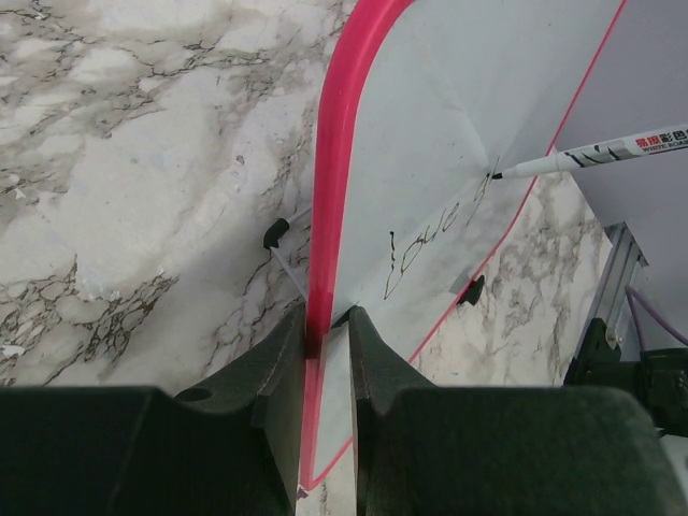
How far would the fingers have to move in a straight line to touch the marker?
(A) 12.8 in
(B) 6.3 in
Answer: B
